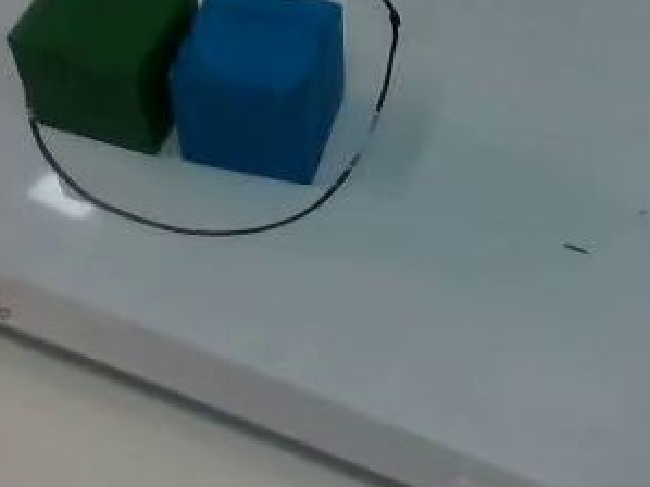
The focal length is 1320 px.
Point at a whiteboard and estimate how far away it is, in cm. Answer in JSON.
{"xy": [629, 244], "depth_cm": 47.6}
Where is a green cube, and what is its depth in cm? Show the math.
Pixel: (96, 40)
Edge pixels: (15, 28), (171, 67)
Apparent span = √((171 − 15)² + (67 − 28)²) = 161 px
Actual span ≈ 5.6 cm
Depth = focal length × actual span ÷ apparent span = 1320 × 5.6 ÷ 161 = 45.9 cm
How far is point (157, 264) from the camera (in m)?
0.47
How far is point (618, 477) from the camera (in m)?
0.42
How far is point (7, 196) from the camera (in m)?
0.49
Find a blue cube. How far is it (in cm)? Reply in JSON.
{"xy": [261, 59], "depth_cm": 46.1}
